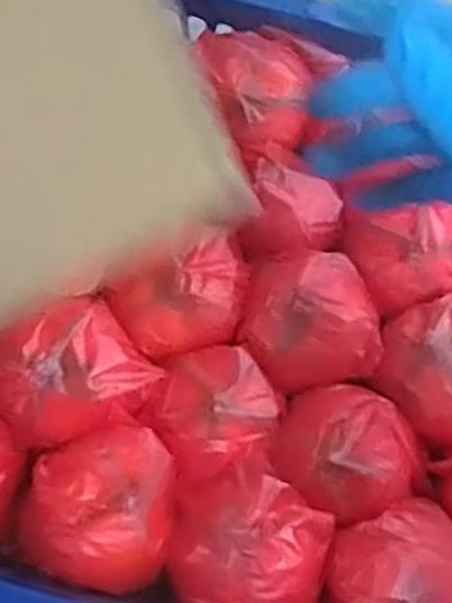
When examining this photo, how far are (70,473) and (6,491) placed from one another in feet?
0.131

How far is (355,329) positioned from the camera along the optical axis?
1.390 feet

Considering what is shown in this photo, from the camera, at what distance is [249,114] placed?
455mm

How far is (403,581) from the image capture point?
1.292ft

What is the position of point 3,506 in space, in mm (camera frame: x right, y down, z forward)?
(-107, 98, 425)

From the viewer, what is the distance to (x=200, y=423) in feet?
1.379

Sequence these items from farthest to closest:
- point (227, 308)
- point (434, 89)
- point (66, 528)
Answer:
point (227, 308) > point (66, 528) > point (434, 89)

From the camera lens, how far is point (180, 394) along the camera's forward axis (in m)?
0.426

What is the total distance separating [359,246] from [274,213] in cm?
5.0

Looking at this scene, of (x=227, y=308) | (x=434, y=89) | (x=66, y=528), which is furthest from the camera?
(x=227, y=308)

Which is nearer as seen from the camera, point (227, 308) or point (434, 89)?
point (434, 89)

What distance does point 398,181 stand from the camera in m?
0.312

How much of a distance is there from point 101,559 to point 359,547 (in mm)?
119

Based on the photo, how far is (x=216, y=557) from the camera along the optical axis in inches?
15.71

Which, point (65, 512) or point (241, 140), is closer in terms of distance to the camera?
point (65, 512)

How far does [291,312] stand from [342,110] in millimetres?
150

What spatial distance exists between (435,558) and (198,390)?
0.137m

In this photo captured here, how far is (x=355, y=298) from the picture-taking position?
435 millimetres

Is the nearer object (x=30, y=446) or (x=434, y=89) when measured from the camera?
(x=434, y=89)

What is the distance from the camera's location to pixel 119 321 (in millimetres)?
436

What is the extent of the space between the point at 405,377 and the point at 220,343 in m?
0.096

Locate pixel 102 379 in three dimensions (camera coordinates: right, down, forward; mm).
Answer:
(-59, 37, 415)

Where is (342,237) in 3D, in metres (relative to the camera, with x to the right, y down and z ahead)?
(0.065, -0.035, 0.459)
